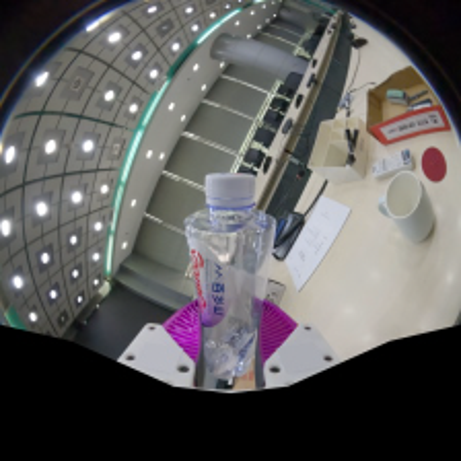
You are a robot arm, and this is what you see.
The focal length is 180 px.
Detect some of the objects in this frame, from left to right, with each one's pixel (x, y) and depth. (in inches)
black office chair: [254, 157]; 185.9 in
black office chair: [262, 136]; 174.8 in
black office chair: [270, 118]; 180.0 in
black office chair: [276, 103]; 181.6 in
black office chair: [285, 91]; 177.2 in
white paper sheet: [328, 217]; 20.3 in

